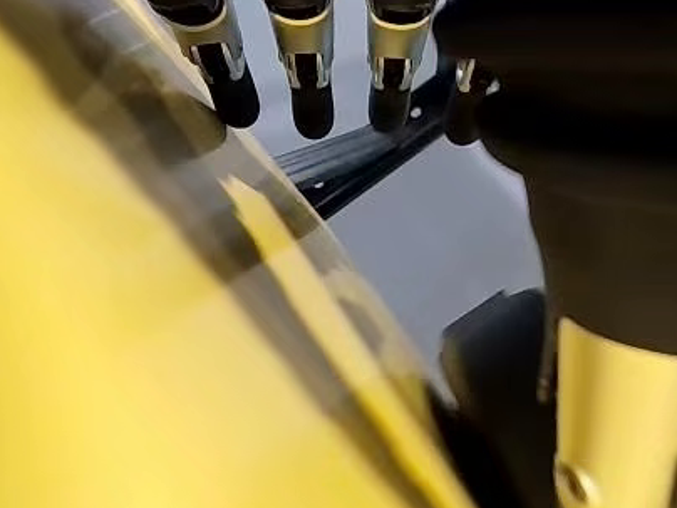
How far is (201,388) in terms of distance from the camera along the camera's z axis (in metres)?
0.077

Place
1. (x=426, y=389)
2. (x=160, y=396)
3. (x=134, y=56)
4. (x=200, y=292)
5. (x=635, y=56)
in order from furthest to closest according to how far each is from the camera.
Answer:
(x=426, y=389) → (x=134, y=56) → (x=200, y=292) → (x=160, y=396) → (x=635, y=56)

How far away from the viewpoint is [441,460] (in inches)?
4.92

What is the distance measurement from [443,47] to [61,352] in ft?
0.197

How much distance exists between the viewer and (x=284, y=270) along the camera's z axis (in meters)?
0.123

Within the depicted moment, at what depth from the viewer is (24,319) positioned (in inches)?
2.42

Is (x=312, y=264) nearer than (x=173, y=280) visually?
No

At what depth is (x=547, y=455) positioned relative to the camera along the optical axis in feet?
0.456

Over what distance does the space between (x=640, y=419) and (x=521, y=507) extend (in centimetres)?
8.1

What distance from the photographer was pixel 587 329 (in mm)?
70

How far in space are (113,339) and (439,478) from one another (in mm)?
83

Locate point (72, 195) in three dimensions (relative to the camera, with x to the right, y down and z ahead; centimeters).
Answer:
(-3.9, -0.9, 7.7)

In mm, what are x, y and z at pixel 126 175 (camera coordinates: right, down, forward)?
(-37, -14, 92)

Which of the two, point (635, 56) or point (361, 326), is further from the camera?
point (361, 326)

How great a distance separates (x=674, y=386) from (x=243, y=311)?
0.068 m

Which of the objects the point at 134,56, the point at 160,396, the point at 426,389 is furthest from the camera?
the point at 426,389

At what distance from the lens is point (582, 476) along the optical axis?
8.2 cm

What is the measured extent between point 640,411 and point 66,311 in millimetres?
76

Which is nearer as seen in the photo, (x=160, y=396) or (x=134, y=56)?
(x=160, y=396)

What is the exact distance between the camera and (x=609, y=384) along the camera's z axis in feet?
0.234

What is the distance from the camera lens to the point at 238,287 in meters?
0.101

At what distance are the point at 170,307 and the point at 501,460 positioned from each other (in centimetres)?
10.7

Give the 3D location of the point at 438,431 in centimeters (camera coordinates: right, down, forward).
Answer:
(2.6, 4.7, 13.6)
